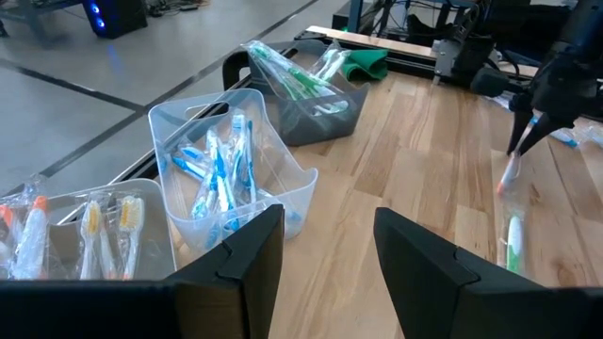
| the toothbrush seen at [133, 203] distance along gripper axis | 13.7 centimetres |
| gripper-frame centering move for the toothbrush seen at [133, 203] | left: 15.6 centimetres, down: 5.8 centimetres |
